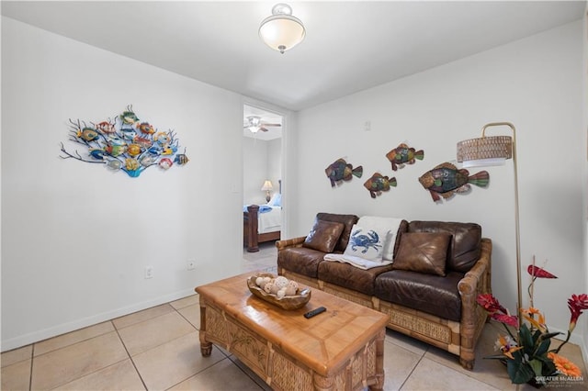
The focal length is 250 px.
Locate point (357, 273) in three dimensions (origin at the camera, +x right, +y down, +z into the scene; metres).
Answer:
(0.57, 0.70, 2.25)

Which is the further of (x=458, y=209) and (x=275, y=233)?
(x=275, y=233)

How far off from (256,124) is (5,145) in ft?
11.0

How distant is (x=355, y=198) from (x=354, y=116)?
1.11m

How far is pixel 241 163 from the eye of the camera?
3438 millimetres

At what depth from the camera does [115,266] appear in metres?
2.43

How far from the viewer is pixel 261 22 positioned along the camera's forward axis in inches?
77.5

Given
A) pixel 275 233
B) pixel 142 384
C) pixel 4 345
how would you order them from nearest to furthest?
pixel 142 384 → pixel 4 345 → pixel 275 233

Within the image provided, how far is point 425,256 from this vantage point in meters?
2.14

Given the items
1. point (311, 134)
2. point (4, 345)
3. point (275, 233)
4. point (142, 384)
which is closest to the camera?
point (142, 384)

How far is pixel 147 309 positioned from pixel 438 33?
12.2ft

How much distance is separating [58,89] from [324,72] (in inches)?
96.2

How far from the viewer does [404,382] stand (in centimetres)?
159

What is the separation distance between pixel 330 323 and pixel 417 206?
6.34ft

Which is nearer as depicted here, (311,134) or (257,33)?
(257,33)

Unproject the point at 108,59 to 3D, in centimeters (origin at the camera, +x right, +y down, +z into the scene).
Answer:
(-173, -128, 238)

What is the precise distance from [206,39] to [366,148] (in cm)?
214

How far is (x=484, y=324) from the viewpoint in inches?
84.7

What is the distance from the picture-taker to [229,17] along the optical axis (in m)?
1.92

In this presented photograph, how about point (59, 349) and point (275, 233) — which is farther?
point (275, 233)

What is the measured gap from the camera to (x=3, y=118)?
6.22ft

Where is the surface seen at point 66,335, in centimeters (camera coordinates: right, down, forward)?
(-191, 118, 213)

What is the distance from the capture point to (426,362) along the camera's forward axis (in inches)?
70.1
